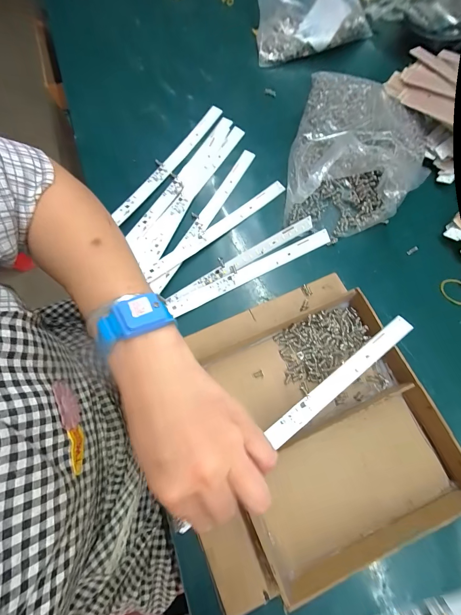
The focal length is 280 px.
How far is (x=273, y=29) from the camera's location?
1.598 ft

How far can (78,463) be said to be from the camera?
0.729 feet

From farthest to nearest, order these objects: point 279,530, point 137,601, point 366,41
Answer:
point 366,41 → point 137,601 → point 279,530

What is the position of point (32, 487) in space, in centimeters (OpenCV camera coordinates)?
(-12.4, 11.2, 17.6)

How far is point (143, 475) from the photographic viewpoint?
34.1 centimetres

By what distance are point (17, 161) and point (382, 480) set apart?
0.43 m

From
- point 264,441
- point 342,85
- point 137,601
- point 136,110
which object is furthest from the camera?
point 136,110

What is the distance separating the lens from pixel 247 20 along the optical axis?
1.694ft

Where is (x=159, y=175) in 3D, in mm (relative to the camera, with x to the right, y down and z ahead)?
(-101, -187, 397)

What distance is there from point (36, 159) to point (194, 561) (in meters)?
0.39

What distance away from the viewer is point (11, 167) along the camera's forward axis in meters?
0.21

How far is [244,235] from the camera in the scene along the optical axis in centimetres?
37.6

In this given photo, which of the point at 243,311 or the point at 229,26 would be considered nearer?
the point at 243,311

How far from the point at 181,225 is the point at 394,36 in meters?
0.60

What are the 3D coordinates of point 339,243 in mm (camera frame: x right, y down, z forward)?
(144, -85, 371)

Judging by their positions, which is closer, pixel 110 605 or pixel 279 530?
pixel 279 530

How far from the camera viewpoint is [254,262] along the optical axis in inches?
14.01

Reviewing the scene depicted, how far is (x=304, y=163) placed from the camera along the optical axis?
13.24 inches

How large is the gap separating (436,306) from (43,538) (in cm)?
43.1

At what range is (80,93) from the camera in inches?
20.06

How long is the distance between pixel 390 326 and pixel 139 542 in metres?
0.39

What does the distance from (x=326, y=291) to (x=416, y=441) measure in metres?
0.18
